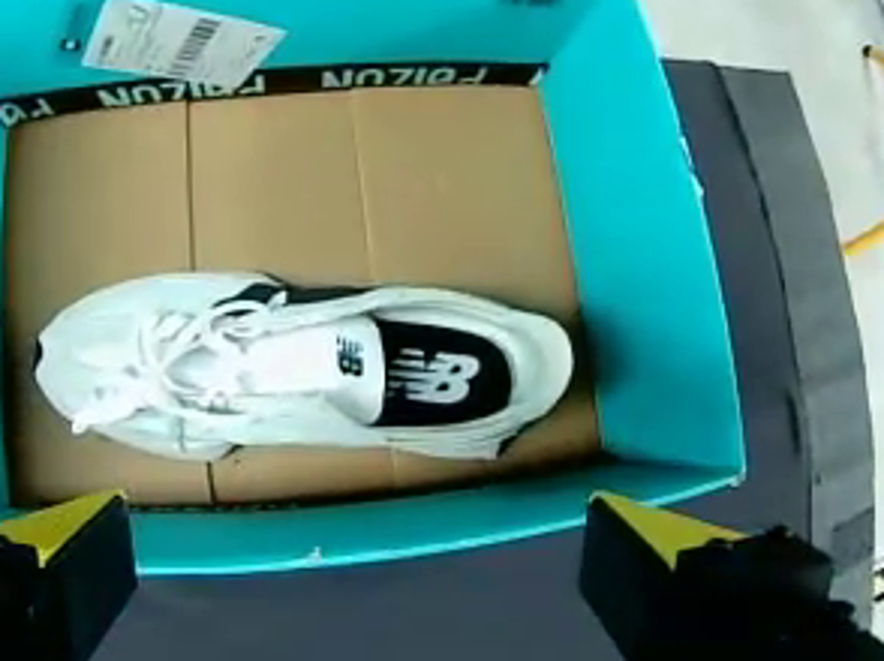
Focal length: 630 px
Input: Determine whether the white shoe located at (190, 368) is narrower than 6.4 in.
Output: Yes.
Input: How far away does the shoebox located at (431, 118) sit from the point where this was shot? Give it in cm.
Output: 43.2 cm.
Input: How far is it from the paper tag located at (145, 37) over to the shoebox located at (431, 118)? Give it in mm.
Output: 202 mm.
